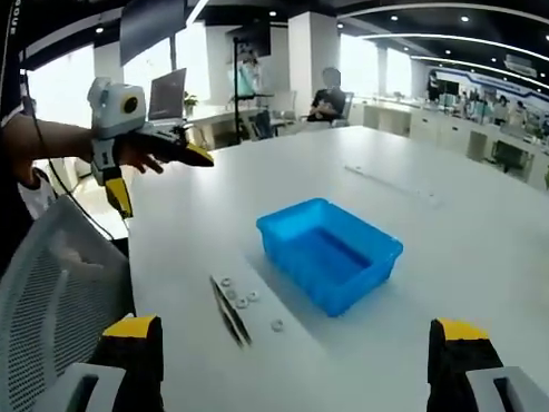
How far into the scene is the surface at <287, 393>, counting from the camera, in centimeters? The depth is 16.2 centimeters.
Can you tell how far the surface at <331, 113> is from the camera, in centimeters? 236.0 centimeters or so.
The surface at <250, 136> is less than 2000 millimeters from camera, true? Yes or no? No
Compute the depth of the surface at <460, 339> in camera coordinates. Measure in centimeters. Somewhere near 6.0 centimeters.
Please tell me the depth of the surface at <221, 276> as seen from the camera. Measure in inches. Somewhere near 12.1 inches.
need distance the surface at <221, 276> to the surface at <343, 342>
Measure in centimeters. It's about 18.1 centimeters.
